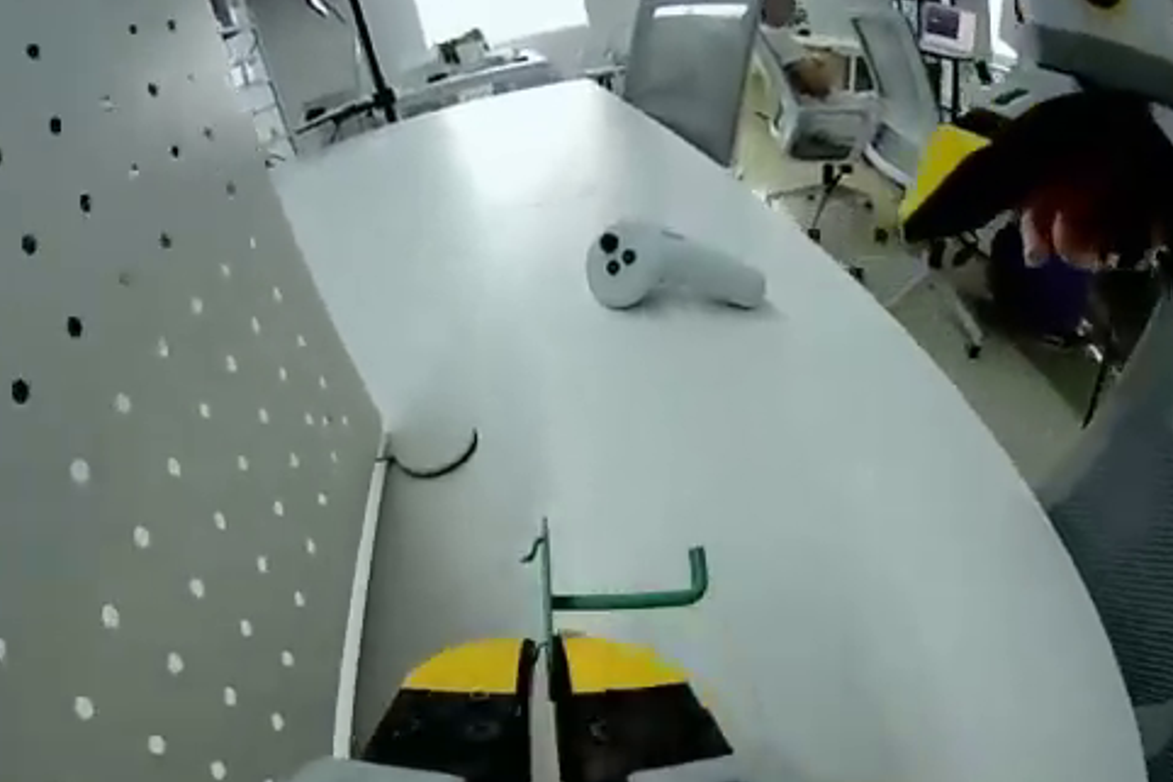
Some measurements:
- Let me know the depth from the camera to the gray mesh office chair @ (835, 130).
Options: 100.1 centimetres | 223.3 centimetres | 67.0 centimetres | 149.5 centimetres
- 149.5 centimetres
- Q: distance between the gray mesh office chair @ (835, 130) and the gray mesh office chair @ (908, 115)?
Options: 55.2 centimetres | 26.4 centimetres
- 55.2 centimetres
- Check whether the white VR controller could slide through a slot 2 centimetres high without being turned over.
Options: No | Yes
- No
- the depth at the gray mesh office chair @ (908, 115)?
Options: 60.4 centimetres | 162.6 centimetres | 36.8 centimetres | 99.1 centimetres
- 99.1 centimetres
